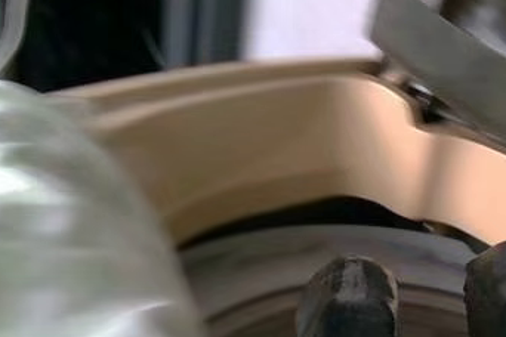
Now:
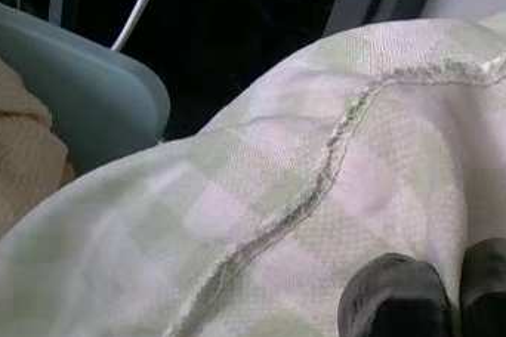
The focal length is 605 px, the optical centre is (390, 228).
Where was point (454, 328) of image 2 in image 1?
on the gripper
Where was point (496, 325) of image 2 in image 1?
on the gripper
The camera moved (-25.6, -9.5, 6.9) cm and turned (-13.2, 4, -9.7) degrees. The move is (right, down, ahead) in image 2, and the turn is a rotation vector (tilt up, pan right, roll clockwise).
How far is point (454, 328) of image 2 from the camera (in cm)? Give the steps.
Match in image 1: it moves with the camera, so can't triangulate
Depth: about 8.0 cm
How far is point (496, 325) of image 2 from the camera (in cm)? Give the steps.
Match in image 1: it moves with the camera, so can't triangulate
Depth: about 7.1 cm
